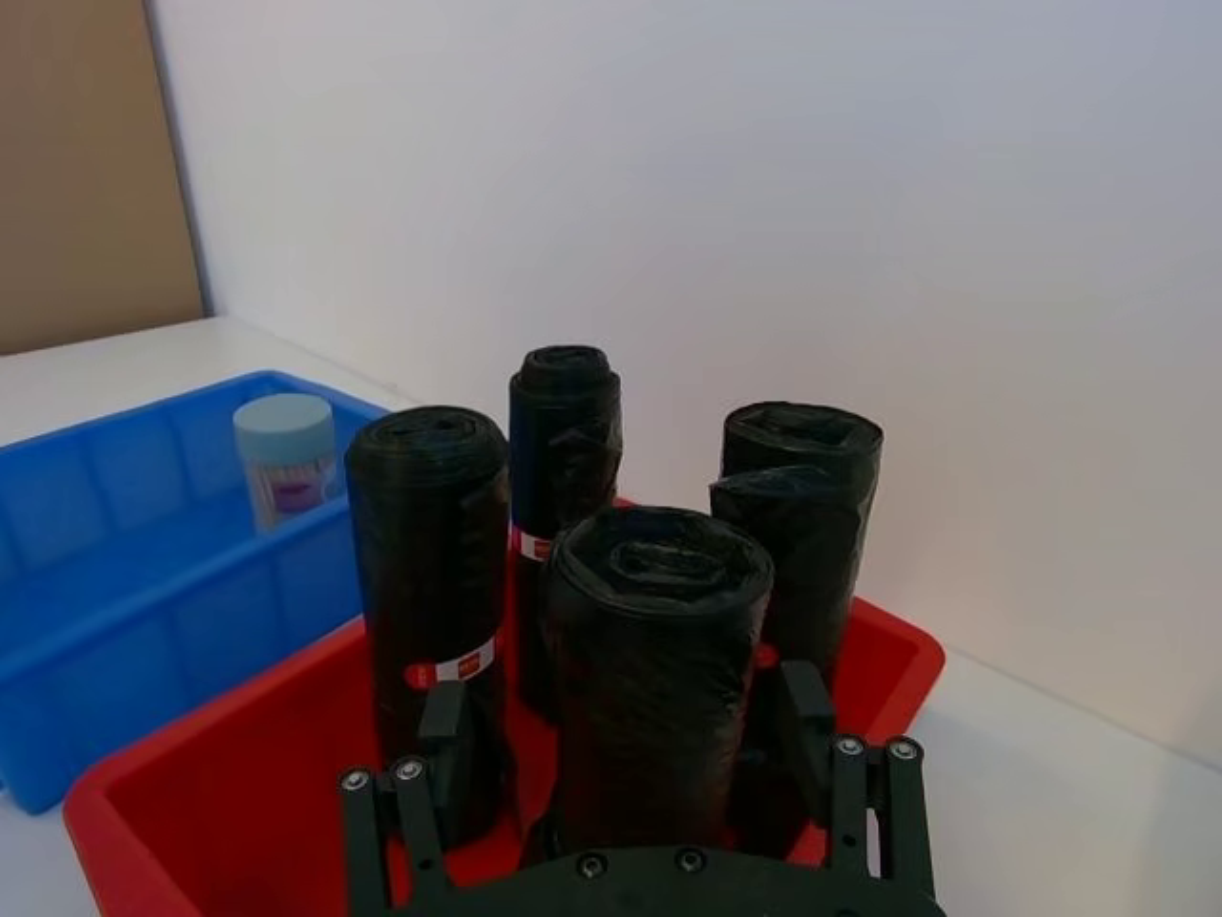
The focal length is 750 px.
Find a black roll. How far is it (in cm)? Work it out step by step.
Location: (655, 661)
Endpoints: (553, 683), (747, 697)
Size in pixels = √((747 - 553)² + (697 - 683)²) = 195 px
Real size ≈ 4.4 cm
Depth = focal length · real size / size in pixels = 750 · 4.4 / 195 = 16.9 cm
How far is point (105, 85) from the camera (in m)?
0.625
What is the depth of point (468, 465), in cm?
20.1
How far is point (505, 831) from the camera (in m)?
0.278
